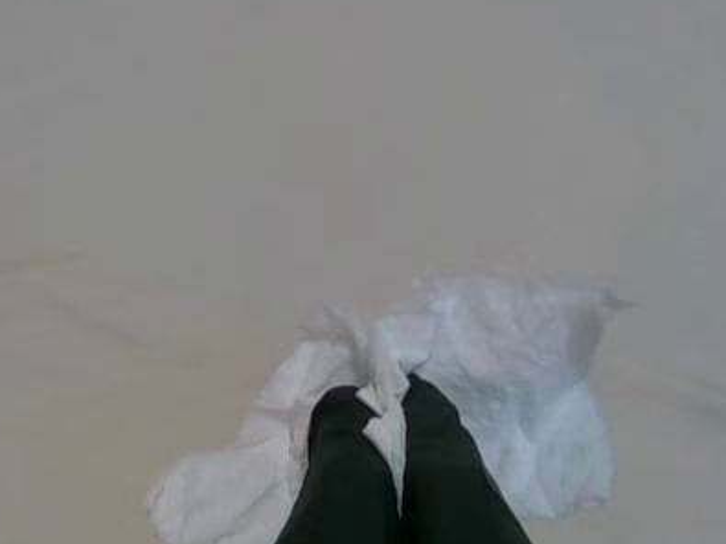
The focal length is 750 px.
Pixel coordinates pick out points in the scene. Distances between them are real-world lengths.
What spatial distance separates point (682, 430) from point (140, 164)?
26.0cm

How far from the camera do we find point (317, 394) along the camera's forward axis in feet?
0.358

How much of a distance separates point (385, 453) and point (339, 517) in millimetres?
12

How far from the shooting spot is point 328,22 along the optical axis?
17.85 inches

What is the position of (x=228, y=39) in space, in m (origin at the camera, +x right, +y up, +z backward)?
(-0.078, 0.134, -0.440)

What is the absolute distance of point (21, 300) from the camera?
29.5 centimetres

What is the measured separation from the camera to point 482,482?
0.235 ft

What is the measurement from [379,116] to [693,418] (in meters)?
0.209

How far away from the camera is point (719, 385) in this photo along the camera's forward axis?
264mm

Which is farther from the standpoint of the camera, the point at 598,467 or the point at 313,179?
the point at 313,179

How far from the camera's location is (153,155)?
36.3 centimetres

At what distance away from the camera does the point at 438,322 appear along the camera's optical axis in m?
0.114

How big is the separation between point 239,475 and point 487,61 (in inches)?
13.90

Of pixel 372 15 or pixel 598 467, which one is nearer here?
pixel 598 467

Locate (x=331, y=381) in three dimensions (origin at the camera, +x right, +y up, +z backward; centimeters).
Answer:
(-0.5, -1.6, -10.9)

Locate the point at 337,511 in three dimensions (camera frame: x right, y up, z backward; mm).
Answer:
(-2, -22, -66)

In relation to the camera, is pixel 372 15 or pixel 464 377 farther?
pixel 372 15

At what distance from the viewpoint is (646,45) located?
0.429m

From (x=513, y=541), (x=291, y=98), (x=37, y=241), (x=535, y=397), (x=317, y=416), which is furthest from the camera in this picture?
(x=291, y=98)

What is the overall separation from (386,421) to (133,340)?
21.8 cm

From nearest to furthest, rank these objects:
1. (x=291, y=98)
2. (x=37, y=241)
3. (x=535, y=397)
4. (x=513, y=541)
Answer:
(x=513, y=541) < (x=535, y=397) < (x=37, y=241) < (x=291, y=98)

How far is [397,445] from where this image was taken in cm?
7.8

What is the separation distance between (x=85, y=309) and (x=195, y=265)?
0.048 meters
